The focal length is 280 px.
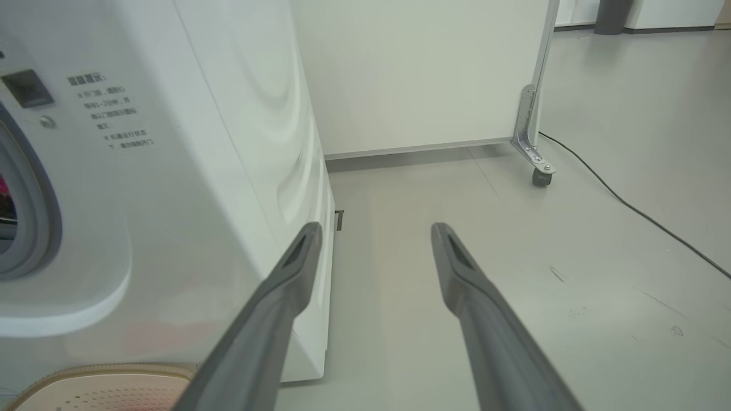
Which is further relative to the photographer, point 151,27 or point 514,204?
point 514,204

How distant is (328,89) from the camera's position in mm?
724

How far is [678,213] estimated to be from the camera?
607 millimetres

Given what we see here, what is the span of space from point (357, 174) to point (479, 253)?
0.44 metres

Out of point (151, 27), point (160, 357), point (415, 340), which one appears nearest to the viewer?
point (151, 27)

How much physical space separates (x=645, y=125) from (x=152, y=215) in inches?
54.10

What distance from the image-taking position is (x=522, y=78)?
28.12 inches

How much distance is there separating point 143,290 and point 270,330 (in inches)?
10.12

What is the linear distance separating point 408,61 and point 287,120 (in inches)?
17.37

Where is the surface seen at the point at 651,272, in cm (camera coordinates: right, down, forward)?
(54.0, 12.9, 50.3)

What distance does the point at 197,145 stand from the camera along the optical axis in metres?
0.17

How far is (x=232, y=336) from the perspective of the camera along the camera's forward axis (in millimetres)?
62

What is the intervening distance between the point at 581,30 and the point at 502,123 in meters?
2.40

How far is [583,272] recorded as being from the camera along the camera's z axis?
1.713ft

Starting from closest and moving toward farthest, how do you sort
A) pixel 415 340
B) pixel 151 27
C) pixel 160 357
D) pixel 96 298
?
pixel 151 27 < pixel 96 298 < pixel 160 357 < pixel 415 340

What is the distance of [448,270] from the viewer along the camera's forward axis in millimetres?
85

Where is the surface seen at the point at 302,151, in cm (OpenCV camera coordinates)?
(-9.7, -8.2, 44.1)

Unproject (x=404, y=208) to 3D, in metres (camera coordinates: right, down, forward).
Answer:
(0.103, 0.013, 0.722)

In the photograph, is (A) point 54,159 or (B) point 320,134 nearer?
(A) point 54,159

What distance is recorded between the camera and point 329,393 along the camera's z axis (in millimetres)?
406

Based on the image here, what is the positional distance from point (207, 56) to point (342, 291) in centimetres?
45.4

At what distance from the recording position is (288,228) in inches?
13.07

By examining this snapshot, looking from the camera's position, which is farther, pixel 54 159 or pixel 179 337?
pixel 179 337
